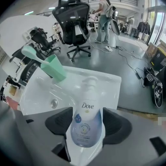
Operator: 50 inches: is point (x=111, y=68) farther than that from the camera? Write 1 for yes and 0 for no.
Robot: 0
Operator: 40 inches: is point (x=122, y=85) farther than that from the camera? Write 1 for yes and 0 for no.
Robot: 0
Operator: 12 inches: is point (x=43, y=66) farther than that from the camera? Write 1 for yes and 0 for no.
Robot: 0
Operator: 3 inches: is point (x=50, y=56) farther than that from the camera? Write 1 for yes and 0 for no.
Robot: 1
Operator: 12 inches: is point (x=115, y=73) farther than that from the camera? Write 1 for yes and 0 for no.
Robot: 1
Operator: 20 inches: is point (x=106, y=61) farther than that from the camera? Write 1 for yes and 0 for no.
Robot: 1
